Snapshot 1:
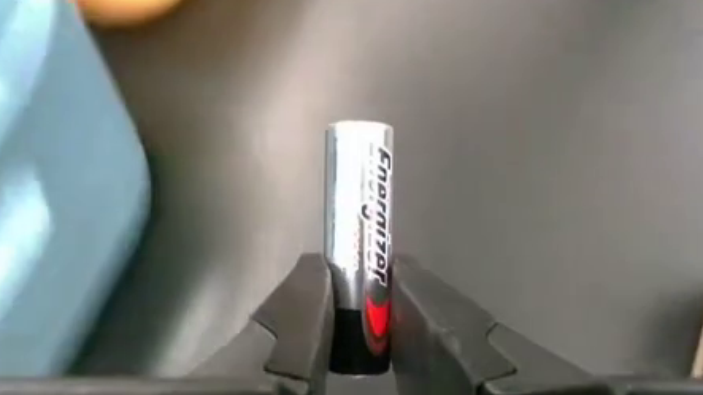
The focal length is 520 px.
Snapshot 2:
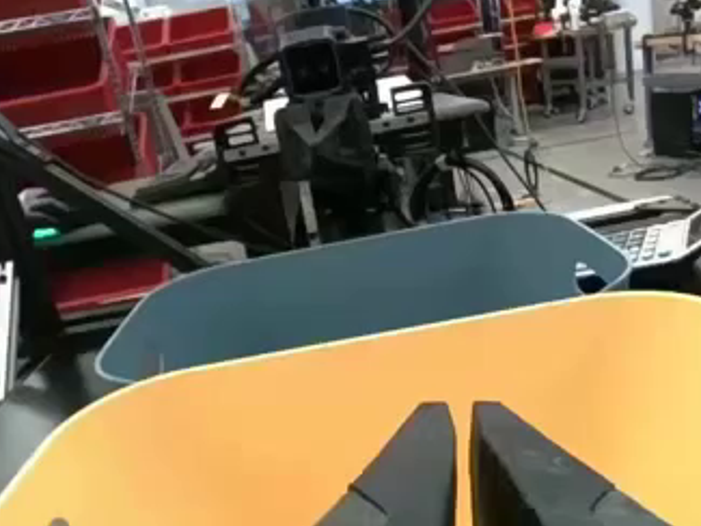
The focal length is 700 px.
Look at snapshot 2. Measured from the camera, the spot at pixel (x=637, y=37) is 4751 millimeters away.
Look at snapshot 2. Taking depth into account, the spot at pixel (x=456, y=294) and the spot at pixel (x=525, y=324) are 190 millimeters apart.
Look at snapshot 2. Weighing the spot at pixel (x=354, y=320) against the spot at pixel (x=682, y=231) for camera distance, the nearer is the spot at pixel (x=354, y=320).
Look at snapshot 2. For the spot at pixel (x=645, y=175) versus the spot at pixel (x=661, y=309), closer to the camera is the spot at pixel (x=661, y=309).
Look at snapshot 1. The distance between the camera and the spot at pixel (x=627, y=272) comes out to 211 millimeters.
